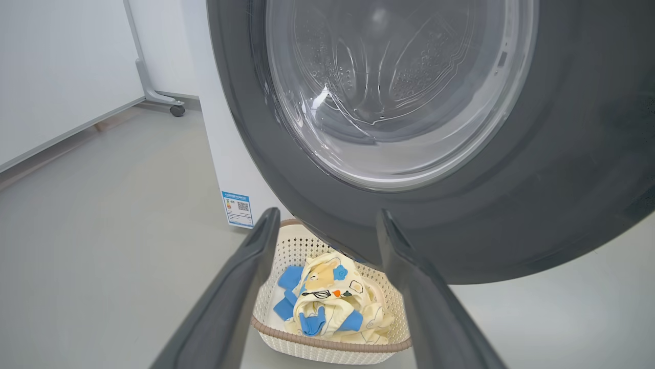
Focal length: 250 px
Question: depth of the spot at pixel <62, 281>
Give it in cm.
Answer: That's 51.1 centimetres.

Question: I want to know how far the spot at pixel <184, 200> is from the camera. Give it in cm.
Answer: Somewhere near 71.8 centimetres.

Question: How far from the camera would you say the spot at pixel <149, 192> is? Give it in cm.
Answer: About 73.8 centimetres.

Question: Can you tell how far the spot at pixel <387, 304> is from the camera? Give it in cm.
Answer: 46.4 centimetres, roughly.

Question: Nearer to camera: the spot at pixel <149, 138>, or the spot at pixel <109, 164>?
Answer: The spot at pixel <109, 164> is nearer the lens.

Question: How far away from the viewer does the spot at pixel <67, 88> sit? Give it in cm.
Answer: It's roughly 80.6 centimetres from the lens.

